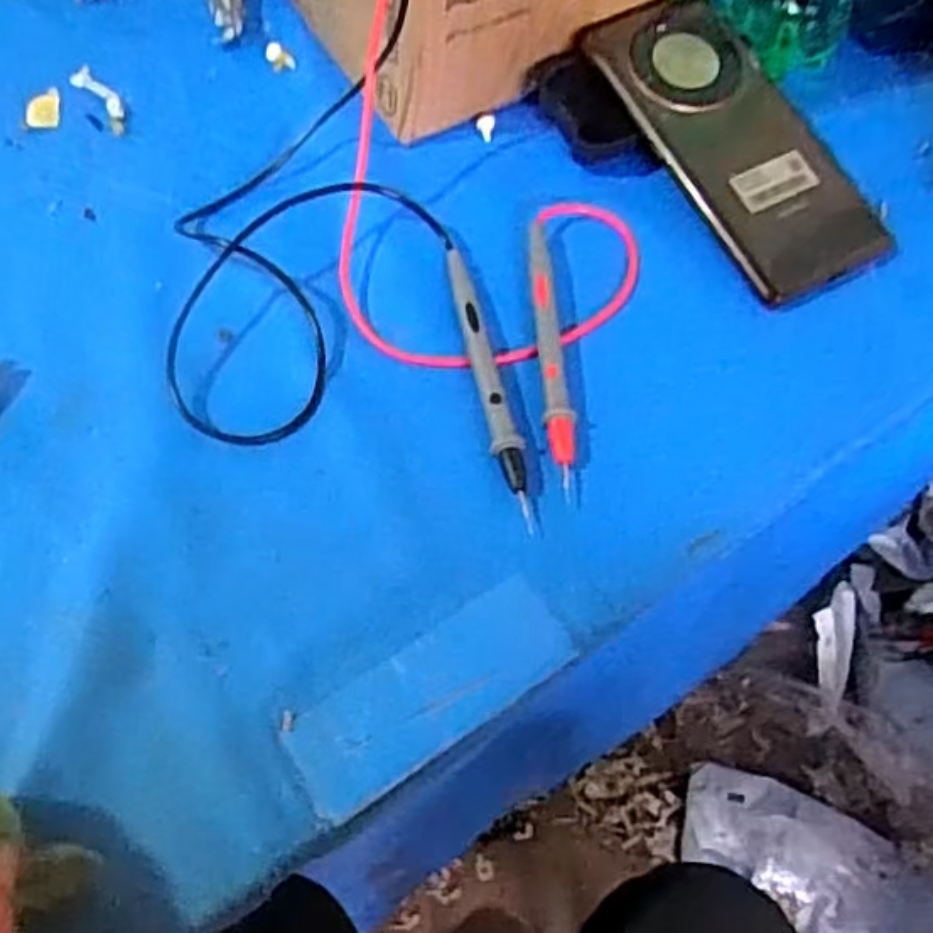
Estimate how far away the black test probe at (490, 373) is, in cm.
43.0
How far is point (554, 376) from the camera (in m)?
0.430
